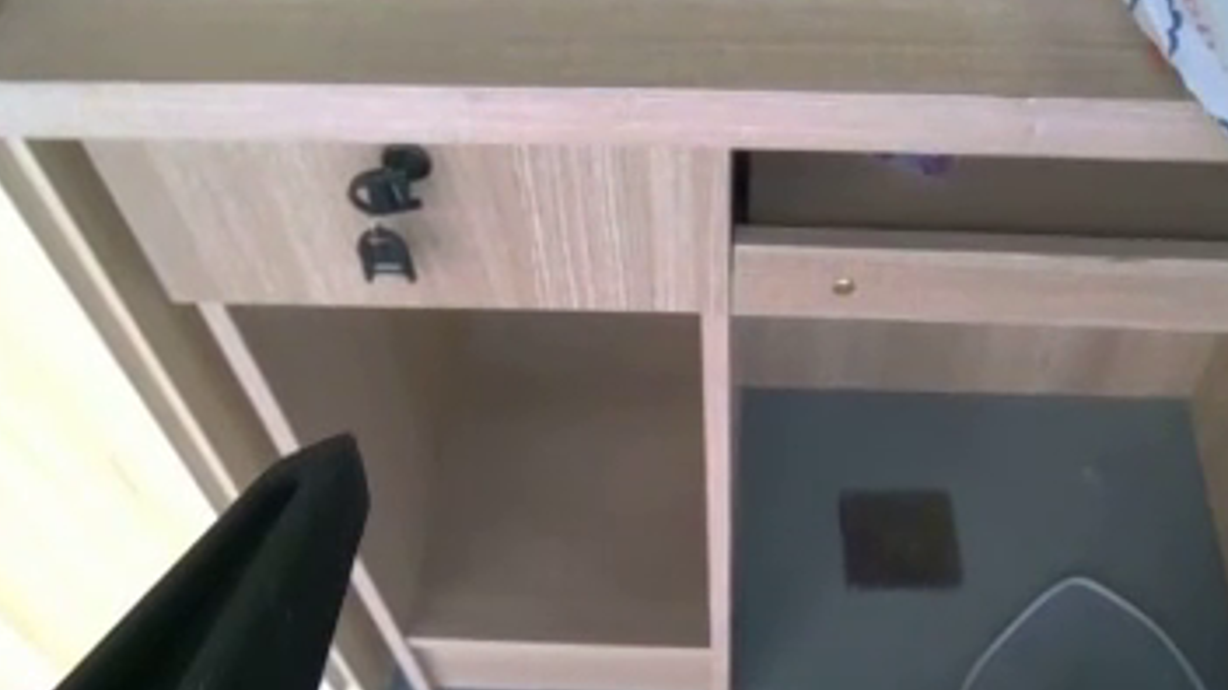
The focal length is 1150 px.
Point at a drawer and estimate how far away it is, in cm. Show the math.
Pixel: (547, 229)
Opposite edges: (126, 219), (727, 233)
Span in the image = sqrt((727 - 126)**2 + (233 - 219)**2) = 601 px
Real span ~ 29.1 cm
Depth = focal length * real span / span in the image = 1150 * 29.1 / 601 = 55.7 cm
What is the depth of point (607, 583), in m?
1.02
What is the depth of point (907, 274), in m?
0.57
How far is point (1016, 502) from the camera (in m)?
1.19
